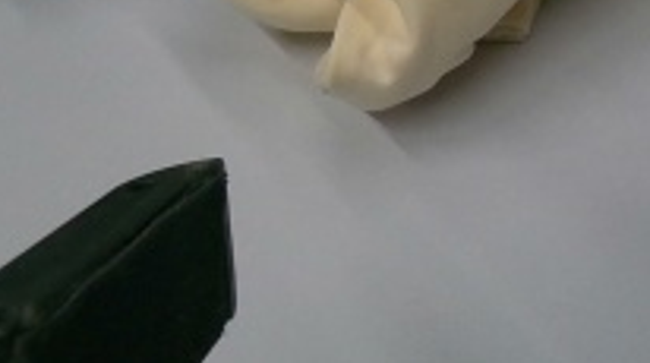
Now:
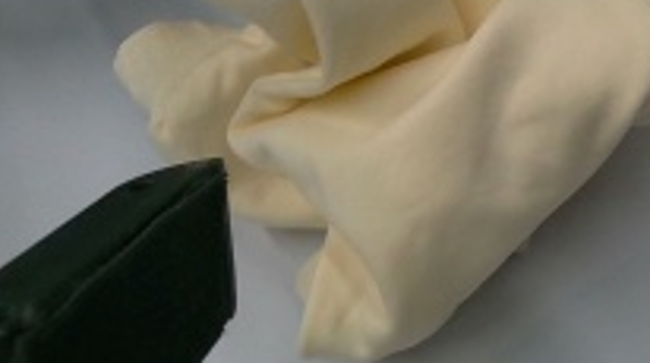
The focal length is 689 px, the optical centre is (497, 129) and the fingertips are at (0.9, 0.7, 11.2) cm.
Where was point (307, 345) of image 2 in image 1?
[335, 74]
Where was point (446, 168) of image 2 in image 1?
out of view
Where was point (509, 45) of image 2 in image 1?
out of view
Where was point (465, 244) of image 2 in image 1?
out of view
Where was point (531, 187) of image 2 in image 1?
out of view
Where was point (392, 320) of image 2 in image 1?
[415, 41]
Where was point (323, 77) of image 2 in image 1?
out of view
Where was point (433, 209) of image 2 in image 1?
out of view
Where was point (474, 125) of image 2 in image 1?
out of view
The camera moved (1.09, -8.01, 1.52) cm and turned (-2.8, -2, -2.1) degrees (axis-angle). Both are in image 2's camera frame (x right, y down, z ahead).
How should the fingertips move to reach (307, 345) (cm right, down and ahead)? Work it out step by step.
In image 1: (335, 74)
Lens distortion: small
Without the rotation = (335, 74) rotated by (2.8, 2, 2.1) degrees = (362, 35)
Shift in y = 35 - 345 = -310 px
Pixels from centre = 35 - 129 = -94 px
Depth = (focal length * move down - pixels from centre * move ahead) / shift = (689 * (-8.01) - (-94) * 1.52) / (-310) = (-5518.89 - (-142.88)) / (-310) = -5376.01 / (-310) = 17.3 cm
Right of the camera = (x - centre x) * depth / focal length = (307 - 497) * 17.3 / 689 = -4.8 cm
Down from the camera = (y - centre y) * depth / focal length = (345 - 129) * 17.3 / 689 = 5.4 cm
From the fingertips = (right, down, depth) - fingertips = (-4.8, 5.4, 17.3) - (0.9, 0.7, 11.2) = (-5.7, 4.7, 6.1) cm
Would closing now pinch that exact spot? no
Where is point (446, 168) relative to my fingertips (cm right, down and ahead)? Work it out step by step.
In image 1: out of view, so can't triangulate
Depth: about 16.5 cm
Right of the camera = (x - centre x) * depth / focal length = (446 - 497) * 16.5 / 689 = -1.2 cm
Down from the camera = (y - centre y) * depth / focal length = (168 - 129) * 16.5 / 689 = 0.9 cm
From the fingertips = (right, down, depth) - fingertips = (-1.2, 0.9, 16.5) - (0.9, 0.7, 11.2) = (-2.1, 0.2, 5.3) cm
Would closing now pinch that exact spot? no
